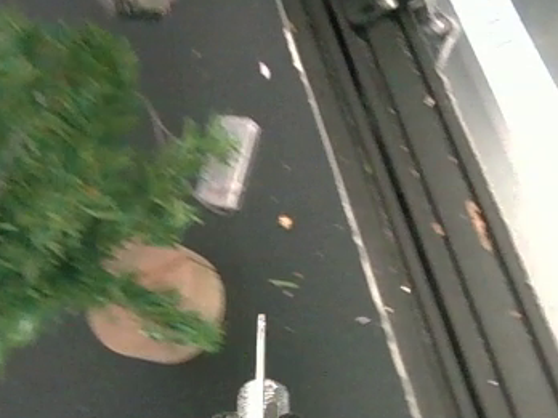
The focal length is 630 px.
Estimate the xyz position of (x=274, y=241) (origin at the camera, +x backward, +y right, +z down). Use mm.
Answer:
(-503, -3, 26)

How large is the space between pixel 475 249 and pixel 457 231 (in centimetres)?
1.8

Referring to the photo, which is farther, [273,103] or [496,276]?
[273,103]

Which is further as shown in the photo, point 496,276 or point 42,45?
point 496,276

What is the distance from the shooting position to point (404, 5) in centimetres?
52.2

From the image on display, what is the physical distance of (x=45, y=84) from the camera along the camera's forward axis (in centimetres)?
28.8

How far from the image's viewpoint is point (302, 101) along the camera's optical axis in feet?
1.76

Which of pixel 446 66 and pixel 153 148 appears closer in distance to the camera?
pixel 446 66

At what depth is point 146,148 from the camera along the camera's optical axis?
579 mm

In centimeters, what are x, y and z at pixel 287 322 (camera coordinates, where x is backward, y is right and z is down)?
(-47.8, 0.7, 8.7)

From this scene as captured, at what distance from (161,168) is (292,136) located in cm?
21.1

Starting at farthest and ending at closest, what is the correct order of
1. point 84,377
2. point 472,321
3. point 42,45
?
point 84,377 > point 472,321 > point 42,45

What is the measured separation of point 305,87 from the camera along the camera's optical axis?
1.770 ft

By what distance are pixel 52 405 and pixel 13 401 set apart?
4.3 cm

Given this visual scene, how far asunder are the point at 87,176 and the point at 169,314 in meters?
0.09

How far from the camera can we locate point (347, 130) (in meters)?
0.52

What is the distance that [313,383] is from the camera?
456 mm

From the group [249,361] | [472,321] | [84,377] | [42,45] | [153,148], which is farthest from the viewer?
[153,148]

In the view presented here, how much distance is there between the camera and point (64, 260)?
13.61 inches

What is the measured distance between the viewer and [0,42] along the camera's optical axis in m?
0.26

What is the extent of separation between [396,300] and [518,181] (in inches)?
4.73

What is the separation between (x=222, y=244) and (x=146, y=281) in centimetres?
18.1

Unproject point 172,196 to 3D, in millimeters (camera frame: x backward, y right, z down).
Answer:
(-316, -54, -6)
